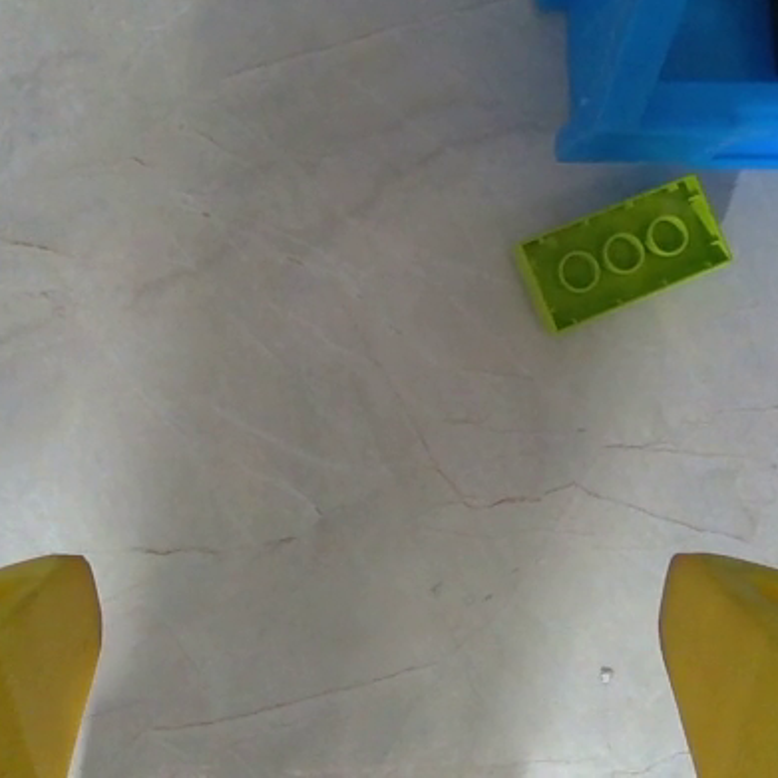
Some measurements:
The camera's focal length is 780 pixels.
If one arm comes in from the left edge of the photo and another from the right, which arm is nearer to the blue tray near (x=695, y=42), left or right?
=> Right
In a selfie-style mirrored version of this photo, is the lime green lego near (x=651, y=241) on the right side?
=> No
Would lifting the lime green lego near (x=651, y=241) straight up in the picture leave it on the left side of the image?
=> No
